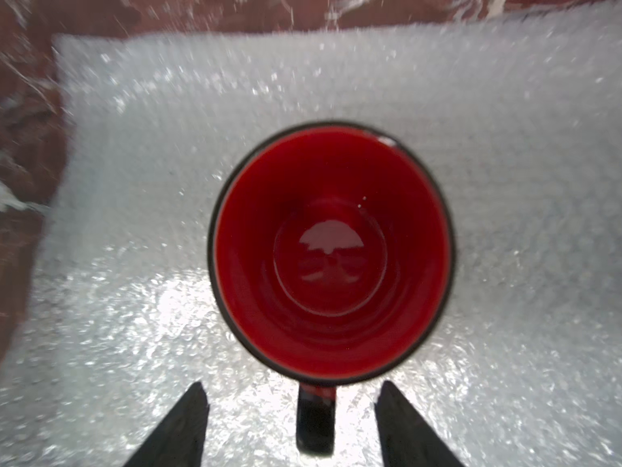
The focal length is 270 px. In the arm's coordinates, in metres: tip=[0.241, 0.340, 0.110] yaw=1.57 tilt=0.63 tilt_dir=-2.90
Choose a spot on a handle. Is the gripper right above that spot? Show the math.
Handle: at (315, 421)
Spot straight below the gripper: (296, 385)
Gap right in the picture ~ 0.007 m
Gap up in the picture ~ -0.011 m
Picture right, in the arm's axes = (cos(yaw), sin(yaw)) = (cos(1.57), sin(1.57)) = (0.001, 1.000)
Picture up, in the arm's axes = (-sin(yaw), cos(yaw)) = (-1.000, 0.001)
Move = gap right * picture right + gap up * picture up = 0.007 * (0.001, 1.000) + (-0.011) * (-1.000, 0.001) = (0.011, 0.007) m
Target = tip + move = (0.241, 0.340) + (0.011, 0.007) = (0.252, 0.347) m
Length of the move = sqrt(0.011**2 + 0.007**2) = 0.013 m
Lined up (within 0.02 m)? 0.013 < 0.02, so yes
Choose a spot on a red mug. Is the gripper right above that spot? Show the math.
Red mug: at (332, 252)
Spot straight below the gripper: (296, 385)
Gap right in the picture ~ 0.012 m
Gap up in the picture ~ 0.055 m
Picture right, in the arm's axes = (cos(yaw), sin(yaw)) = (cos(1.57), sin(1.57)) = (0.001, 1.000)
Picture up, in the arm's axes = (-sin(yaw), cos(yaw)) = (-1.000, 0.001)
Move = gap right * picture right + gap up * picture up = 0.012 * (0.001, 1.000) + 0.055 * (-1.000, 0.001) = (-0.055, 0.012) m
Target = tip + move = (0.241, 0.340) + (-0.055, 0.012) = (0.186, 0.352) m
Length of the move = sqrt((-0.055)**2 + 0.012**2) = 0.056 m
Lined up (within 0.02 m)? 0.056 >= 0.02, so no
